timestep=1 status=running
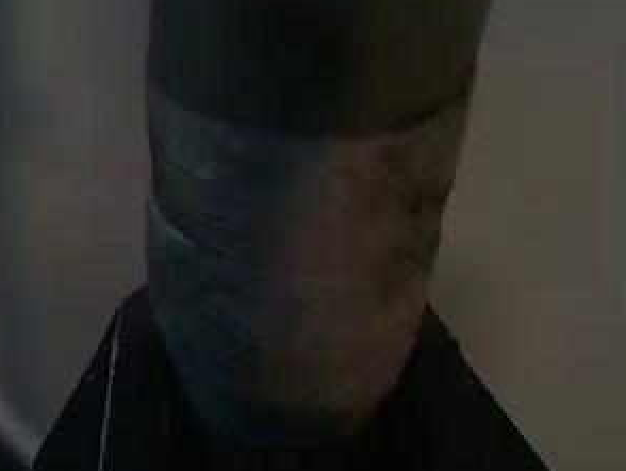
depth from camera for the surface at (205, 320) About 6.9 centimetres.
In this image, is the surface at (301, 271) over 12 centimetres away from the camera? no
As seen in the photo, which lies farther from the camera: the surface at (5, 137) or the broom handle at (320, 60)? The surface at (5, 137) is the more distant one.
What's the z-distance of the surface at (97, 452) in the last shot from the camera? Roughly 6.7 centimetres.
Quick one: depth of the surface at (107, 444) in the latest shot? Close to 6.7 centimetres.
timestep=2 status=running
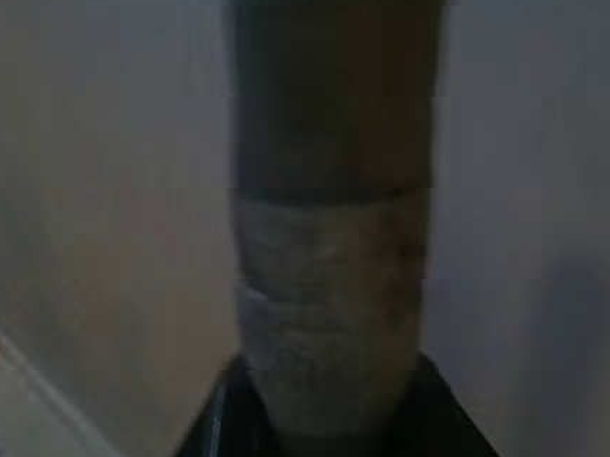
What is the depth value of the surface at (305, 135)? The camera is 5.9 centimetres from the surface at (305, 135).
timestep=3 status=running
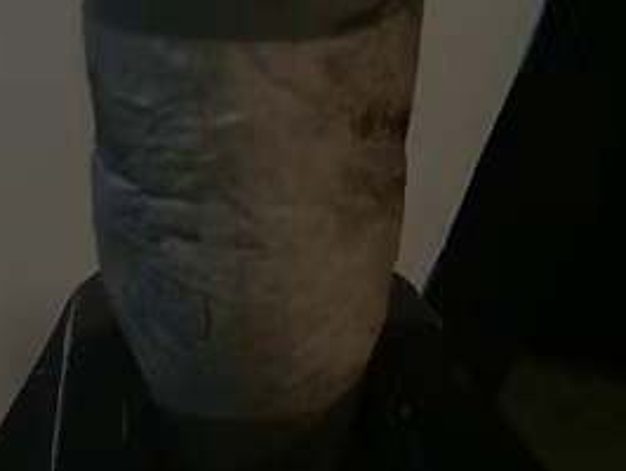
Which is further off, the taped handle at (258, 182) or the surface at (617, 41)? I'd go with the surface at (617, 41).
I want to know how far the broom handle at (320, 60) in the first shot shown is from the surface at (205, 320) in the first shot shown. About 2.4 centimetres, straight-line.
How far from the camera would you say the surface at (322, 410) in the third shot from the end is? Close to 7.4 centimetres.
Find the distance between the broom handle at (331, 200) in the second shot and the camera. Roughly 6.0 centimetres from the viewpoint.
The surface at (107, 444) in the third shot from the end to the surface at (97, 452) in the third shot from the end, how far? 0.1 centimetres
